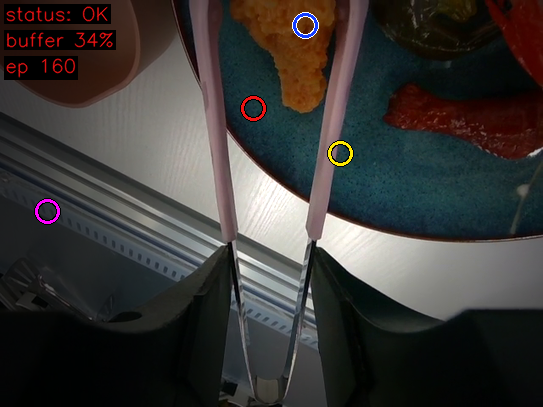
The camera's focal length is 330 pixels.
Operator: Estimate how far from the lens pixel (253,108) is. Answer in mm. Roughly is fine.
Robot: Depth: 162 mm.
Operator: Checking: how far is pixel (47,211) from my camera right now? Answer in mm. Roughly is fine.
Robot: That's 374 mm.
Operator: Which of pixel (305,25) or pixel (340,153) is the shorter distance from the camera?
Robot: Pixel (305,25) is in front.
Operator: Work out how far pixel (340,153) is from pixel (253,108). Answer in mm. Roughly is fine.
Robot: I'd say 50 mm.
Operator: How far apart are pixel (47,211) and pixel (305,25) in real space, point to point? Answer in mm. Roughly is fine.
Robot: The distance is about 384 mm.
